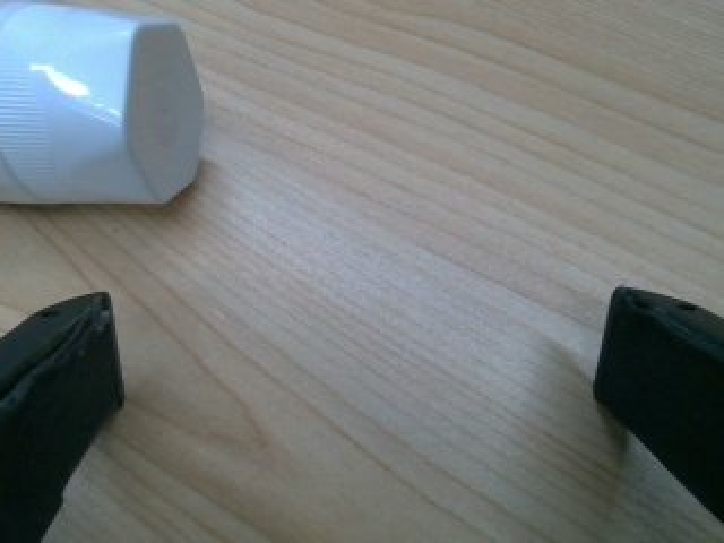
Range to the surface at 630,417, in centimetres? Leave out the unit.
8.4

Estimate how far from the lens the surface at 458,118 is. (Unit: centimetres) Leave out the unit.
13.4

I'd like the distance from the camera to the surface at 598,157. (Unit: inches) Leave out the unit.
5.2

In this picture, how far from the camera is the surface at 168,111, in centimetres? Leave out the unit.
9.5

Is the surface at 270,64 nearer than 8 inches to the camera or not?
yes

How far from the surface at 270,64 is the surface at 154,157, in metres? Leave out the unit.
0.061

